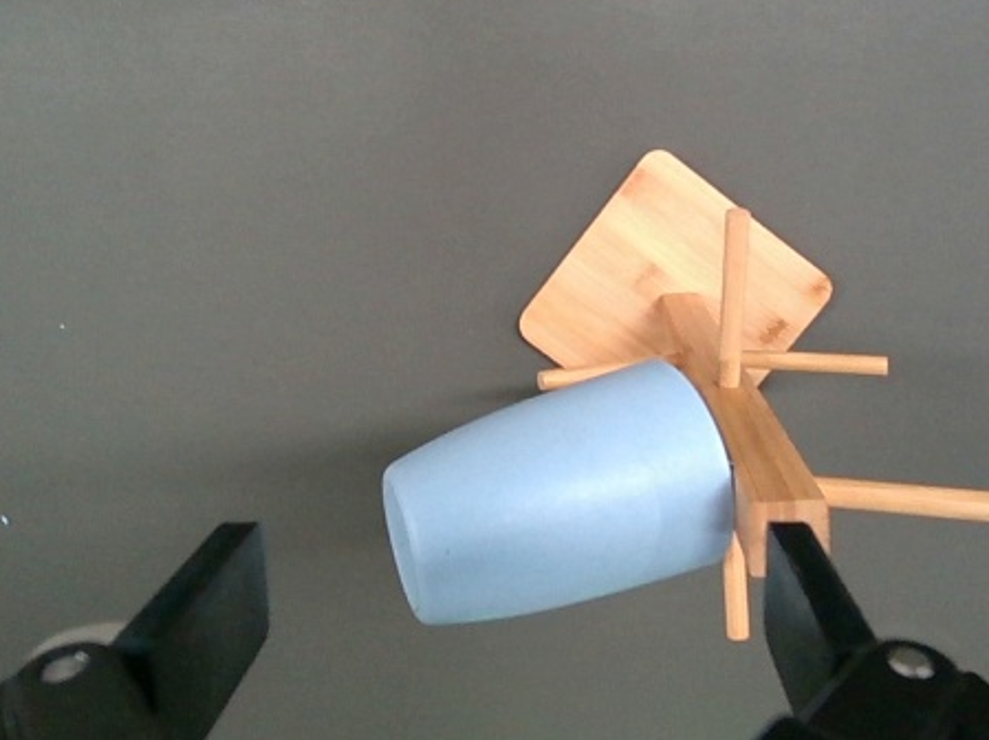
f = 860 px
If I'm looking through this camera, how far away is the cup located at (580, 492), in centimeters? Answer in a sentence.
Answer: From the viewpoint of this photo, the cup located at (580, 492) is 26.9 centimeters away.
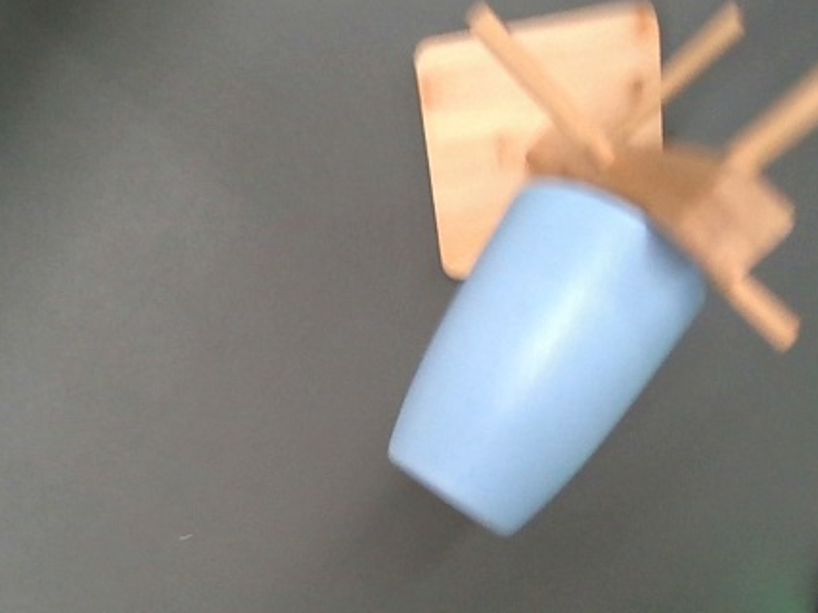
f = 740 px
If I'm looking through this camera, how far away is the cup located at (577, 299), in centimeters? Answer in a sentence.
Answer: From the viewpoint of this photo, the cup located at (577, 299) is 23.0 centimeters away.
